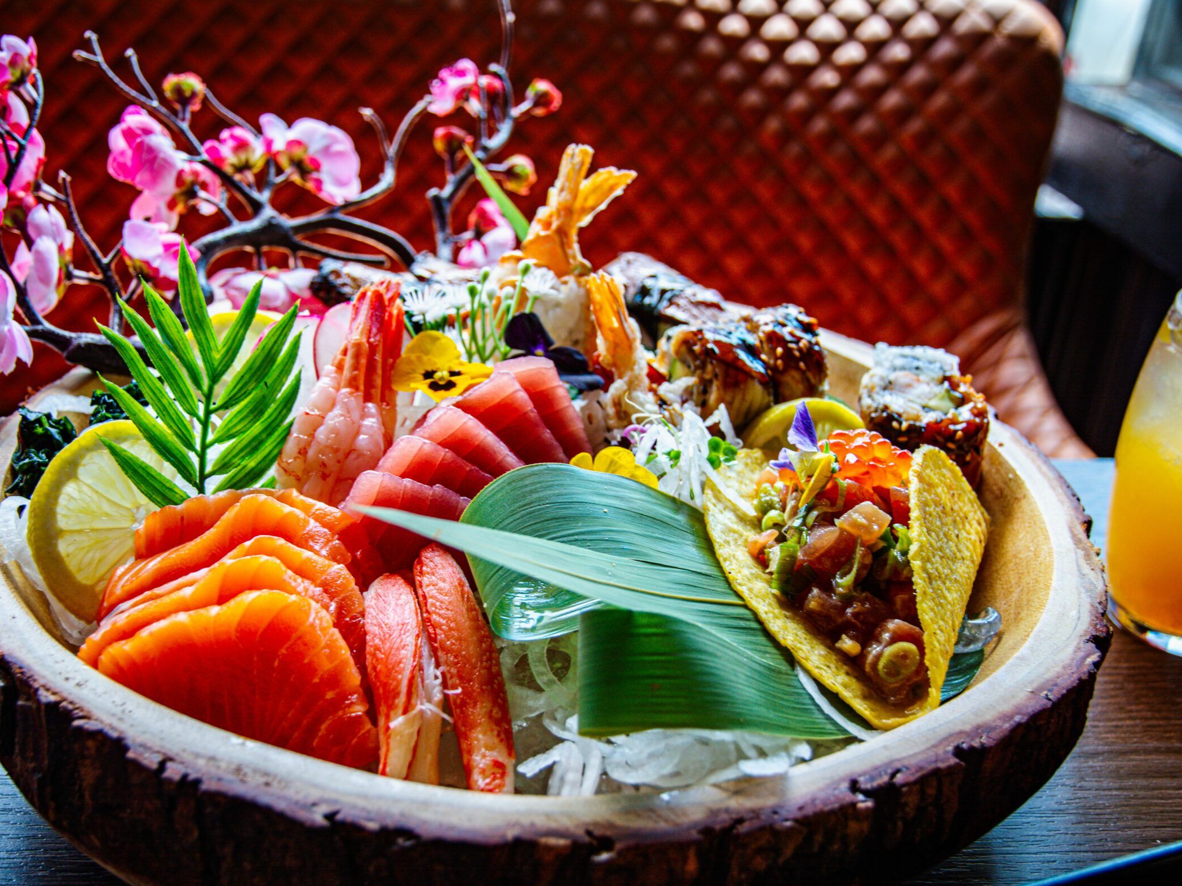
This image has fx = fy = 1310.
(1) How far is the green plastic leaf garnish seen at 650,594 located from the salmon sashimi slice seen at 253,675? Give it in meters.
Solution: That's roughly 0.109m.
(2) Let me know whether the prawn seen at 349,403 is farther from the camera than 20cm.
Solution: yes
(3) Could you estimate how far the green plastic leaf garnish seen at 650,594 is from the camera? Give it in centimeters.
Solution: It's about 35.4cm away.
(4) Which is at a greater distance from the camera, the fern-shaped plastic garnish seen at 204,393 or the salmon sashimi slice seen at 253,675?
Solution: The fern-shaped plastic garnish sits farther back.
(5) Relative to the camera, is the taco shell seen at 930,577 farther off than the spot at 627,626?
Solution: yes
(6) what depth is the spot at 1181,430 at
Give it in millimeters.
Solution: Maybe 465mm.
